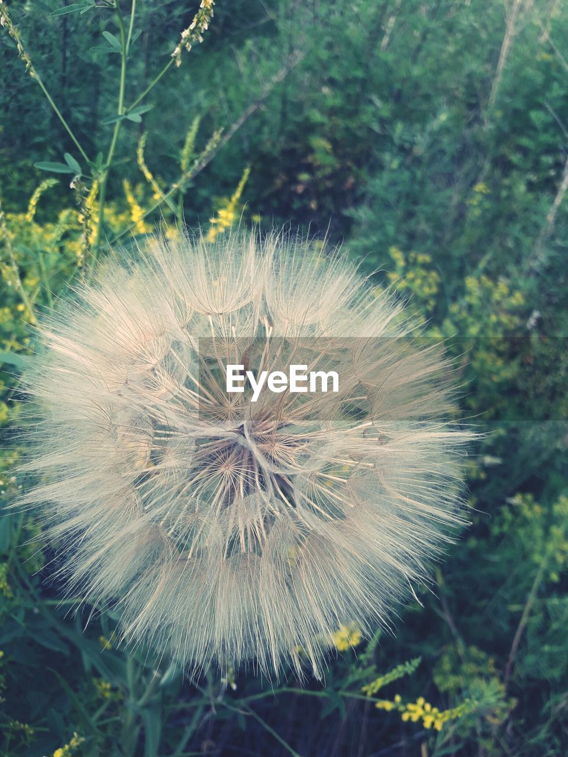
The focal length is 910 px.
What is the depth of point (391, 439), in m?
0.251
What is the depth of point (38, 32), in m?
0.332
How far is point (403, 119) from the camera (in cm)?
42.1
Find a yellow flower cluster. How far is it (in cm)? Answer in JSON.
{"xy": [425, 711], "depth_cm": 28.9}
